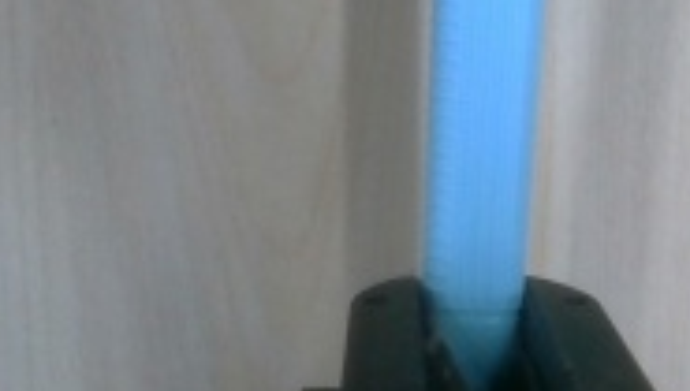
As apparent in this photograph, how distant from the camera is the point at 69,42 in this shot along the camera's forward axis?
0.15 m

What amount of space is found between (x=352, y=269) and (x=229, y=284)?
0.078 ft

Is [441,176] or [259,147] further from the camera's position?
[259,147]

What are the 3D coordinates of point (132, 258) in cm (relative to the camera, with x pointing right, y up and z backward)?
(-4.0, -1.2, -15.6)

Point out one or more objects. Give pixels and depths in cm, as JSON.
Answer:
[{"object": "light blue stick", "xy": [483, 68], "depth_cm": 8.5}]

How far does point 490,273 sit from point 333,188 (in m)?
0.07

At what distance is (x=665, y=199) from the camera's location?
0.14 meters

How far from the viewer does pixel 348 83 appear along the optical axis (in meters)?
0.15

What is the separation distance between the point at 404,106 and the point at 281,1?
1.09 inches

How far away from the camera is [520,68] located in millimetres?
85

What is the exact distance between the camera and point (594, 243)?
146 mm

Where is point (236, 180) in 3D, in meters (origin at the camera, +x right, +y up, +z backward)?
(-0.020, 0.002, -0.152)

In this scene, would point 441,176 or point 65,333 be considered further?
point 65,333

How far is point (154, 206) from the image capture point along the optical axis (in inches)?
6.07

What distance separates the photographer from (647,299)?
146 millimetres

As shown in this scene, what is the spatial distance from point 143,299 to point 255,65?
0.162 ft

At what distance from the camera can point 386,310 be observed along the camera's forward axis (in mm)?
92

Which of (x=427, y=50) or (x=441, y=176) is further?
(x=427, y=50)
